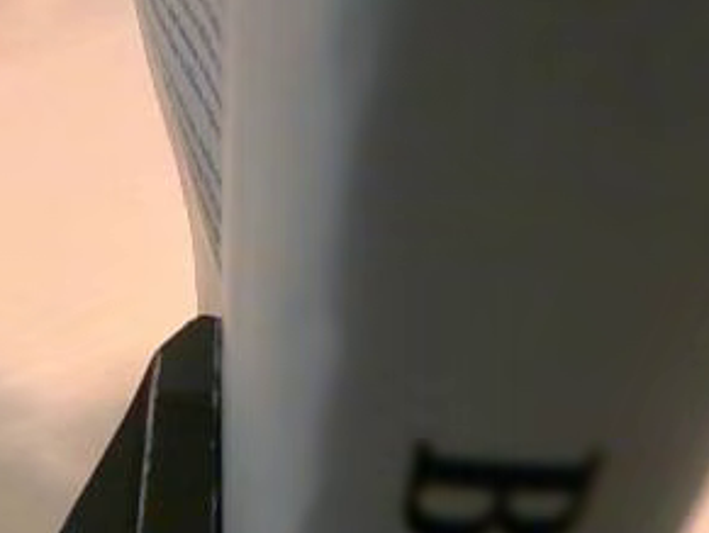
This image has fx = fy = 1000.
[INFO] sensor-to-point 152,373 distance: 9 cm.
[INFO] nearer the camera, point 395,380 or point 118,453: Point 395,380.
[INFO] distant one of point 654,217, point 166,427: Point 166,427.
